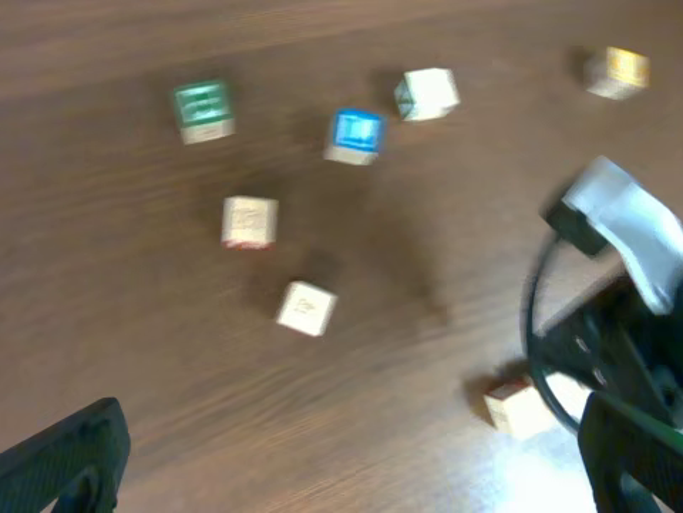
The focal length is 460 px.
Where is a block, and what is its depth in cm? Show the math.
Pixel: (202, 100)
Endpoints: (197, 82), (209, 138)
Span in the image = sqrt((209 - 197)**2 + (138 - 82)**2) = 57 px
True span ~ 3.9 cm
Depth = focal length * true span / span in the image = 460 * 3.9 / 57 = 31.5 cm
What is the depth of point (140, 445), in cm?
31.1
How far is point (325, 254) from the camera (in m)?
0.361
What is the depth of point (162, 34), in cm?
35.2
